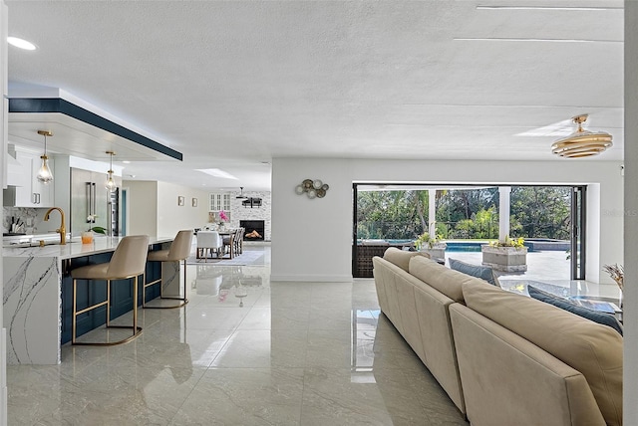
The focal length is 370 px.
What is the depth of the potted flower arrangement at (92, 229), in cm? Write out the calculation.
Edge pixels: (90, 215), (90, 244)
Real size ~ 31.6 cm
Size in the image = 244 - 215 = 29 px
Depth = focal length * real size / size in the image = 370 * 31.6 / 29 = 403.2 cm
